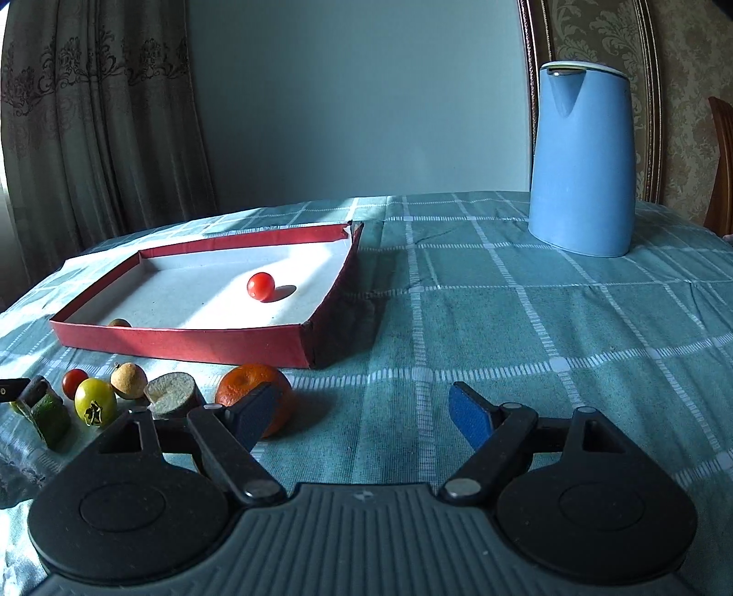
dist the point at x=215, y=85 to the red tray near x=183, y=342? ~130.1 centimeters.
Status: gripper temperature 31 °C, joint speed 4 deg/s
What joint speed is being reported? 4 deg/s
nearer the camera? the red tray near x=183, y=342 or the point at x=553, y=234 The red tray near x=183, y=342.
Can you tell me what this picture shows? A black gripper reaches over a table with a checked teal cloth, where a red-edged tray, some small produce and a blue jug are set out.
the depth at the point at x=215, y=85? ~105.9 centimeters.
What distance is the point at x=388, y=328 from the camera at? ~25.1 centimeters.
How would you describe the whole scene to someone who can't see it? Sunlight falls from the left across a table covered in a teal cloth with white checks, with a dark patterned curtain and a plain wall behind it. A shallow white tray with red sides holds a small red tomato and a little brown item, while an orange fruit and several other small items lie in front of it. A tall blue jug stands at the back right, and the black fingers of a gripper fill the bottom of the view.
